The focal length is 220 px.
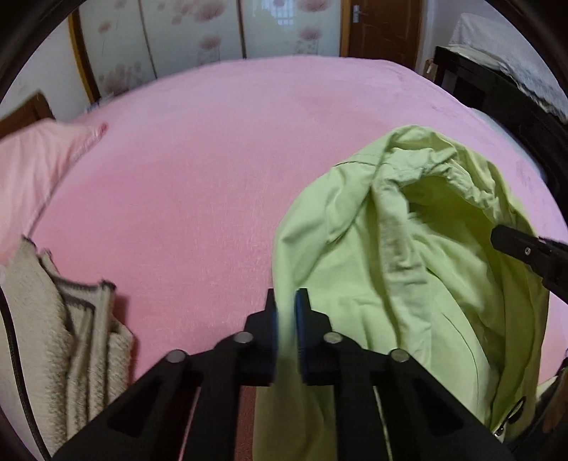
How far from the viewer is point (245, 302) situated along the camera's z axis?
14.4 centimetres

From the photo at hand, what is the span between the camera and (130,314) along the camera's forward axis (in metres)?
0.14

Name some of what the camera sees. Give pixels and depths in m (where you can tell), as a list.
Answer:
- light green hooded jacket (408,248): 0.121 m
- pink bed (212,159): 0.244 m
- beige knitted garment (53,319)
- wooden door (383,25)
- pink pillow (32,170)

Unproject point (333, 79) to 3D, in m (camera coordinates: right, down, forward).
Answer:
(0.126, -0.406, 0.435)

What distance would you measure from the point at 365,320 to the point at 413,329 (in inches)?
1.27

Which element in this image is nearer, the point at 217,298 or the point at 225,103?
the point at 217,298

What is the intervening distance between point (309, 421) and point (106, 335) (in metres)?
0.15

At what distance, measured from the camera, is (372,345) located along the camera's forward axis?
0.11m

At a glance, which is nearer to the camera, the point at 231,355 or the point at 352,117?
the point at 231,355

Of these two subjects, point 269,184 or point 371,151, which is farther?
point 269,184

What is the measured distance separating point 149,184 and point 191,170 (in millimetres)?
61

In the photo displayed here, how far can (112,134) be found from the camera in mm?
388

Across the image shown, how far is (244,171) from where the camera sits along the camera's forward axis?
22.4 cm

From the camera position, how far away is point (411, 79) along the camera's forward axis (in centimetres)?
50.4

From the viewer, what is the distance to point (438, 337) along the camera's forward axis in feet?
0.37

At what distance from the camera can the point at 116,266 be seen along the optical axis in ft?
0.55

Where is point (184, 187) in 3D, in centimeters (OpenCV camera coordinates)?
(-10.9, -5.9, 21.9)

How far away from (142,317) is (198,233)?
87 mm
